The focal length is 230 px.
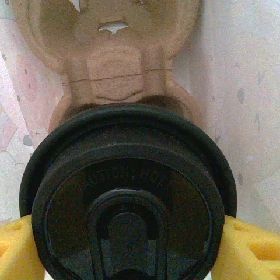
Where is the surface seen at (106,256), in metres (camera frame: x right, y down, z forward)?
(-0.012, 0.041, 0.079)

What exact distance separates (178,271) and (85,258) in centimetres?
3.5

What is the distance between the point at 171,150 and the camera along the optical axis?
7.4cm

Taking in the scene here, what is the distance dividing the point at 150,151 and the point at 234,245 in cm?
4.0

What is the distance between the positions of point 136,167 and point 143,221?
0.018m

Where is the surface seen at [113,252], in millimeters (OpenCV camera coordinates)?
(-9, 39, 79)

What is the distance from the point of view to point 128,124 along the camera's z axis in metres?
0.086

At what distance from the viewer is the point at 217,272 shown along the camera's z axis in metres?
0.088

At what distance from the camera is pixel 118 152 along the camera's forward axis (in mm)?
72

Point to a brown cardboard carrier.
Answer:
(114, 58)

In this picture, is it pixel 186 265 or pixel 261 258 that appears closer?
pixel 261 258

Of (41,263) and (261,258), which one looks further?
(41,263)

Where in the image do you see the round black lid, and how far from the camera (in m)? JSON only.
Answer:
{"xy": [126, 198], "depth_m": 0.074}

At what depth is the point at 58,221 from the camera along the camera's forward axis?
77 millimetres

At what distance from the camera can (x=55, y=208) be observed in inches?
2.99

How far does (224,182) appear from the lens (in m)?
0.095

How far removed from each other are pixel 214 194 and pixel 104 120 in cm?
4.7

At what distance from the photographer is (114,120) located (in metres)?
0.085
